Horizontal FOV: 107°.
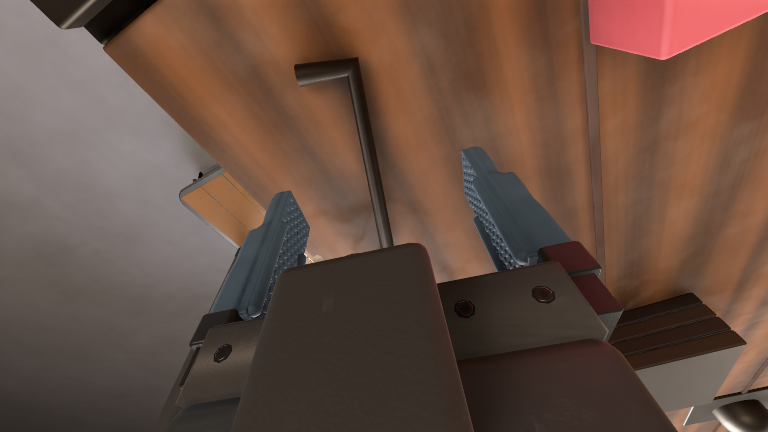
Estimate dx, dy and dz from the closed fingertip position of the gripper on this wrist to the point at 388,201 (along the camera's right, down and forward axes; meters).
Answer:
(0.005, 0.004, 0.032)

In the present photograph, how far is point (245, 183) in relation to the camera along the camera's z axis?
0.175 m

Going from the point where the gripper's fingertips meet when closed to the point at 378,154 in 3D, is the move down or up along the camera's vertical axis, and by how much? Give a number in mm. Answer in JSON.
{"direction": "up", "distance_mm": 23}

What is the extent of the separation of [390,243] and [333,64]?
0.382ft

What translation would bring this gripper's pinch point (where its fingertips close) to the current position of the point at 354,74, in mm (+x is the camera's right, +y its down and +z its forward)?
(-11, -52, -26)

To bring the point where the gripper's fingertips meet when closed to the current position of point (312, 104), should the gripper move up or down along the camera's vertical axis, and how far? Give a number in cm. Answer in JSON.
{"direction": "up", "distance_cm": 4.4}

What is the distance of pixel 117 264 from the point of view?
1278mm

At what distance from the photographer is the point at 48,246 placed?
1192 mm

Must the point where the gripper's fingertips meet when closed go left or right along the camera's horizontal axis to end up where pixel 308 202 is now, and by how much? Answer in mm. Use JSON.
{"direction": "left", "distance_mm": 47}

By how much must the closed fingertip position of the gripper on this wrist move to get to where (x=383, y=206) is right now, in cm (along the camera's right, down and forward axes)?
(0.2, 0.7, 2.3)

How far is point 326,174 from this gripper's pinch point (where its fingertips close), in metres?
0.038

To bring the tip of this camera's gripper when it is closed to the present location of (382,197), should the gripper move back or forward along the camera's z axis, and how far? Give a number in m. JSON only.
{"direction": "forward", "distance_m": 0.019}

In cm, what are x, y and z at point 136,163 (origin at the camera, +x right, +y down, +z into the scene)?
(-85.4, -18.1, 98.9)

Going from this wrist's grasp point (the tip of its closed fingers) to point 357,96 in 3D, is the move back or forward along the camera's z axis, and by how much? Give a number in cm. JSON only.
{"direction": "back", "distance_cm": 2.0}

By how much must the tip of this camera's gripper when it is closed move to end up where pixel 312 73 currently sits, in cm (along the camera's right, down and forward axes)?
(-3.0, -5.1, -2.7)

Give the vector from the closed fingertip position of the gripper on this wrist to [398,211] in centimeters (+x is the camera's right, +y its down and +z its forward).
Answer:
(1.2, 1.0, 3.7)

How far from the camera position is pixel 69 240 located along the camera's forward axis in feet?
3.867

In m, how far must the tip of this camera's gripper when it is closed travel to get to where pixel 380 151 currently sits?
0.026
